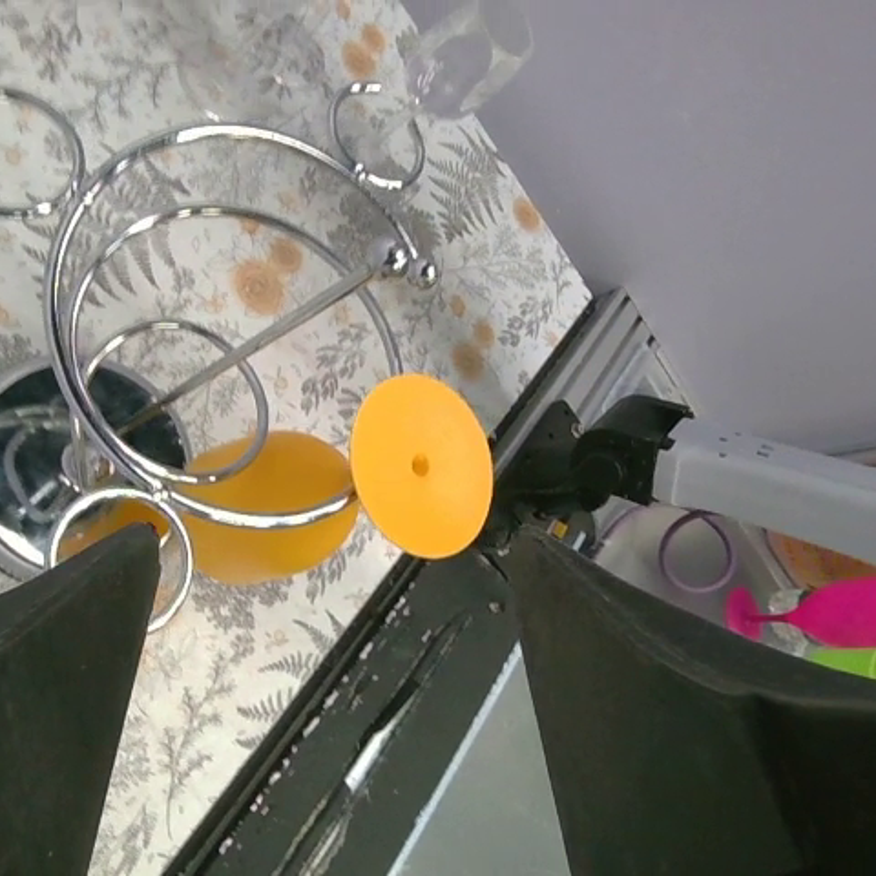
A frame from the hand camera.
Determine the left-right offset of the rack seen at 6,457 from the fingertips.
That's 19.3 cm left.
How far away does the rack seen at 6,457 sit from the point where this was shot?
Roughly 40.7 cm from the viewpoint.
